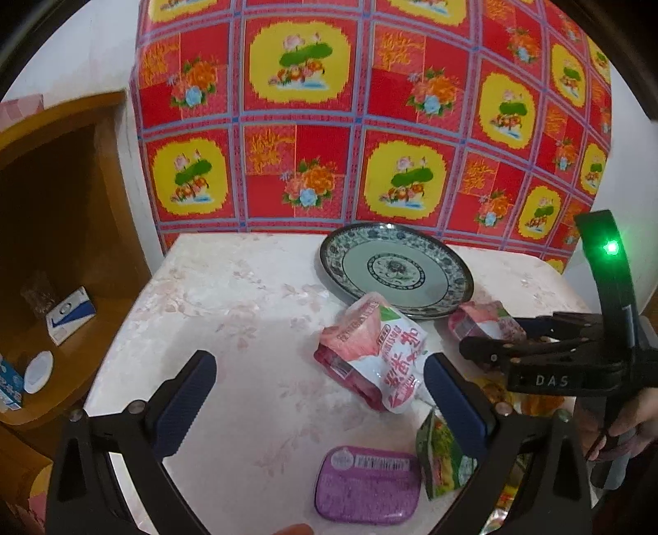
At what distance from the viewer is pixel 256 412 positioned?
14.5 cm

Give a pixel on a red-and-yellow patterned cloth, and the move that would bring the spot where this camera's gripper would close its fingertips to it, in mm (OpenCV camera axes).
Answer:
(370, 124), offset (62, -222, 124)

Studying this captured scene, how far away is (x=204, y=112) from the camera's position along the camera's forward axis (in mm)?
234

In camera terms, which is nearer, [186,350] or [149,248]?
[186,350]

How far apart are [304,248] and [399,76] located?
0.247 meters

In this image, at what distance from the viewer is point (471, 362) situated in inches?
7.16

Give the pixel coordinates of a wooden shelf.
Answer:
(62, 206)

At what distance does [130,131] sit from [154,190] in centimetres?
10.2

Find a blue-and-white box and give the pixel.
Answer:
(70,315)

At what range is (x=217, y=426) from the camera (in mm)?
133

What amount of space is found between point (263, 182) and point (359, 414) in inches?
11.10

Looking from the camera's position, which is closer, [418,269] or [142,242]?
[418,269]

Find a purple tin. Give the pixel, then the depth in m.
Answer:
(368, 486), 0.098 m

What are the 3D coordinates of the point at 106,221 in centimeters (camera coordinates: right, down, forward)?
(-31.8, -9.0, 27.0)

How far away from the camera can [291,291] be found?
9.51 inches

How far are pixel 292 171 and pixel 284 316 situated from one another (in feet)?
0.610

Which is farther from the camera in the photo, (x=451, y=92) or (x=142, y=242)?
(x=142, y=242)

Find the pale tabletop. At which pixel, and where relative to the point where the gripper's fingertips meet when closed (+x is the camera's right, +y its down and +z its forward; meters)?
[247,296], offset (-0.067, -0.020, 0.100)

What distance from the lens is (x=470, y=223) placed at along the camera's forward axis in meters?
0.339

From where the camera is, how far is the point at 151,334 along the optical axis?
0.598 ft

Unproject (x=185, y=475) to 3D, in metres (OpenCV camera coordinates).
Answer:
(-0.081, 0.118, 0.101)

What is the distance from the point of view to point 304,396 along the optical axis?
159 millimetres

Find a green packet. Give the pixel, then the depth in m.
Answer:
(444, 457), 0.095 m
